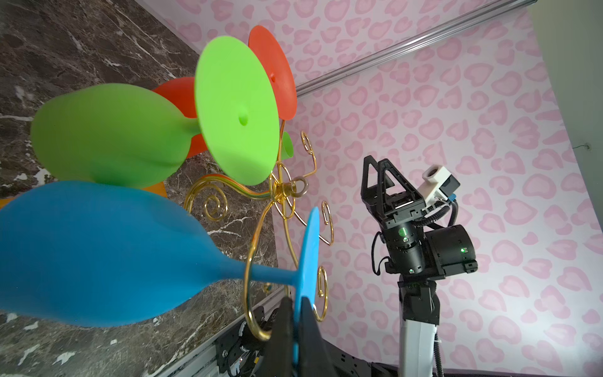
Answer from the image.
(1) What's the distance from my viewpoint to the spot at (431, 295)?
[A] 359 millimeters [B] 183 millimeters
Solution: [A]
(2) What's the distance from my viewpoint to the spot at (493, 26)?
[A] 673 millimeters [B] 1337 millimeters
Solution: [A]
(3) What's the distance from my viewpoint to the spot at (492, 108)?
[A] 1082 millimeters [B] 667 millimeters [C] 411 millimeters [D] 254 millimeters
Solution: [B]
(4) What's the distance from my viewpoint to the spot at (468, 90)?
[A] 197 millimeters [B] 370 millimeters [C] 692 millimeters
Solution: [C]
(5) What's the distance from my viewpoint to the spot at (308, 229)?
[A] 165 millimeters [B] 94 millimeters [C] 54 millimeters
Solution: [B]
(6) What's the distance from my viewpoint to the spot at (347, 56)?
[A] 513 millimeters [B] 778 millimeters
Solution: [B]
